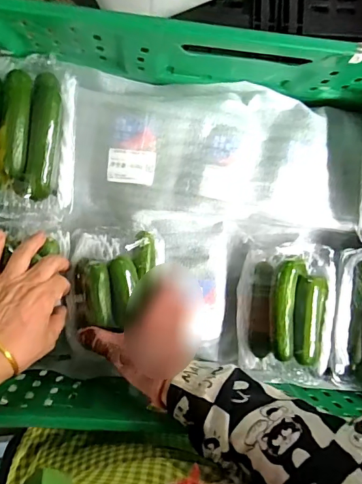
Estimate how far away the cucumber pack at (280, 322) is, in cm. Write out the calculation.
Endpoints: (299, 239), (299, 385)
Actual size ≈ 18.5 cm
Size in pixels = 385 - 239 = 146 px
Focal length ≈ 430 px
Depth = focal length * actual size / size in pixels = 430 * 18.5 / 146 = 54.5 cm
